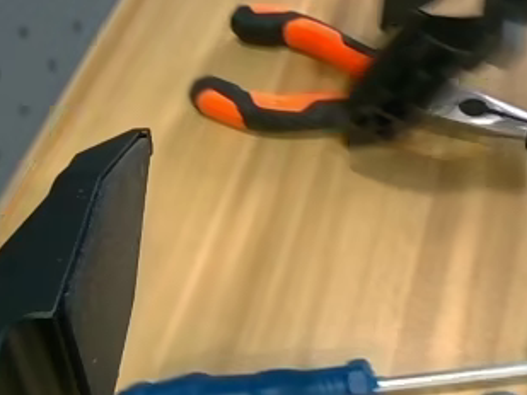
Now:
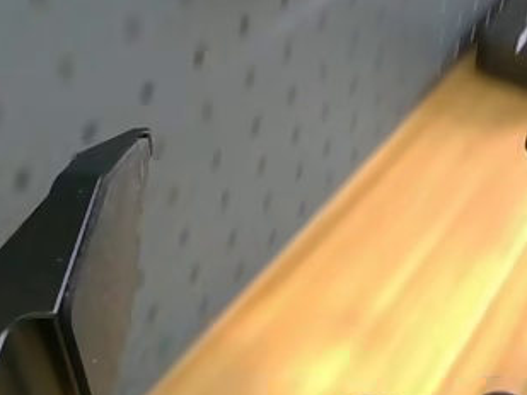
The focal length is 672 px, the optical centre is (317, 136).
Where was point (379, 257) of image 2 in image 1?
[172, 52]
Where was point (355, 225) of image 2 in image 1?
[142, 29]
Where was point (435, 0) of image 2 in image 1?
out of view
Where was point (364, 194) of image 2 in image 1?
out of view
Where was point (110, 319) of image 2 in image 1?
on the gripper
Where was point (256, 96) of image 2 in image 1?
out of view
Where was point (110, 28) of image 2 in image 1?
out of view
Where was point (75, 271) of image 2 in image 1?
on the gripper
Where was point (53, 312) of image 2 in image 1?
on the gripper
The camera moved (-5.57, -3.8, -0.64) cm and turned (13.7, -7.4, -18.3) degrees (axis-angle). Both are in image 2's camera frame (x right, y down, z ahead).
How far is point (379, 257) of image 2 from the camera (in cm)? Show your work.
Match in image 1: (172, 52)
Lens distortion: small
Corrected for the turn = (172, 52) rotated by (-13.7, 7.4, 18.3) degrees = (268, 184)
Disparity in x = 268 - 379 = -111 px
Pixels from centre = 268 - 317 = -49 px
Depth = (focal length * move right - pixels from centre * move ahead) / disparity = (672 * (-5.57) - (-49) * (-0.64)) / (-111) = (-3743.04 - 31.36) / (-111) = -3774.4 / (-111) = 34.0 cm
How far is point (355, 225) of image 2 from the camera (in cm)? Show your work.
Match in image 1: (142, 29)
Lens distortion: small
Corrected for the turn = (142, 29) rotated by (-13.7, 7.4, 18.3) degrees = (249, 155)
Disparity in x = 249 - 355 = -106 px
Pixels from centre = 249 - 317 = -68 px
Depth = (focal length * move right - pixels from centre * move ahead) / disparity = (672 * (-5.57) - (-68) * (-0.64)) / (-106) = (-3743.04 - 43.52) / (-106) = -3786.56 / (-106) = 35.7 cm
